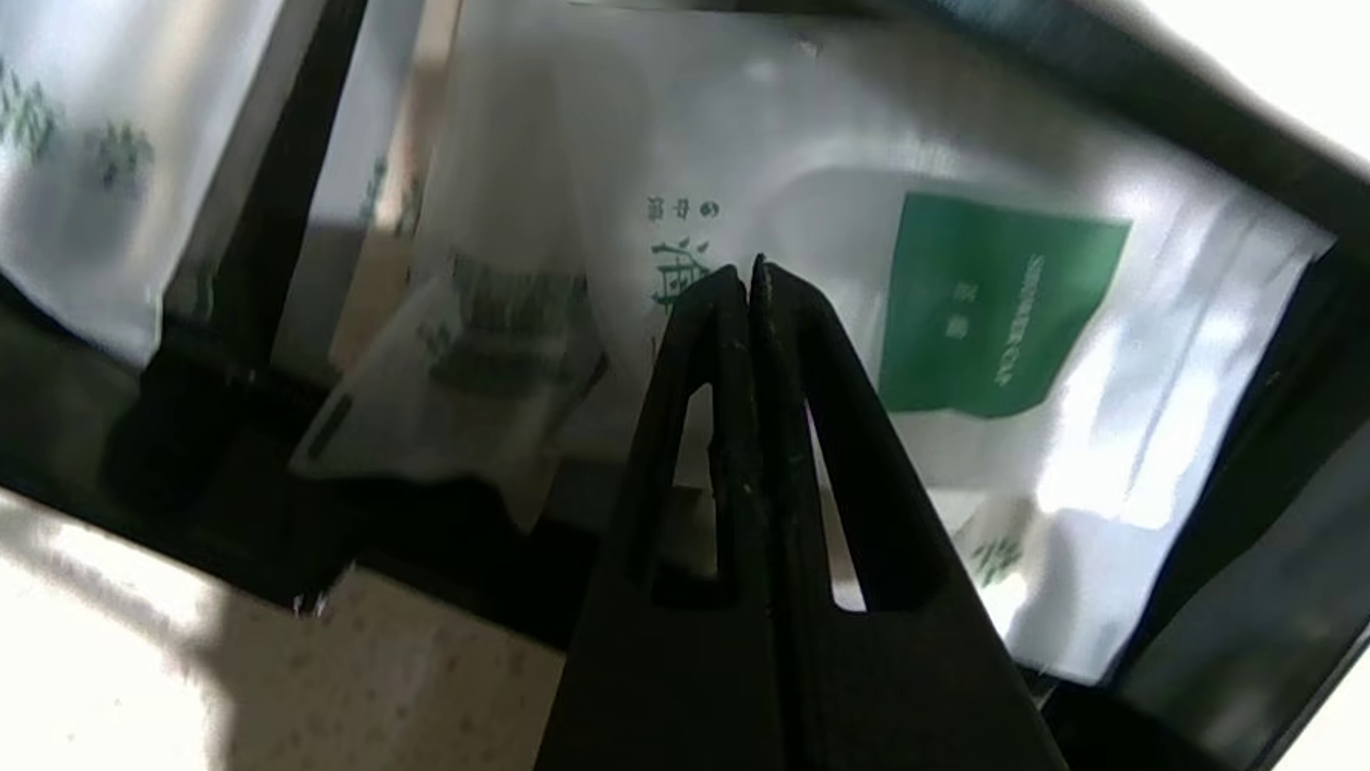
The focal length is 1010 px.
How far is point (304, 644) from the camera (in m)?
0.184
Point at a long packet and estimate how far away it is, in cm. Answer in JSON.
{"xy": [82, 63], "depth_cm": 12.7}
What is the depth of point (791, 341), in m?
0.119
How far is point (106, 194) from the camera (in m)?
0.132
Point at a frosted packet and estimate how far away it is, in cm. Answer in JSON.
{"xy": [466, 354], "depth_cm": 13.9}
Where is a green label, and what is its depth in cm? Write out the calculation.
Location: (1002, 301)
Endpoints: (979, 417), (1016, 210)
Apparent size = sqrt((1016 - 979)^2 + (417 - 210)^2) = 210 px
Physical size: about 2.9 cm
Distance from the camera = focal length * physical size / apparent size = 1010 * 2.9 / 210 = 13.9 cm
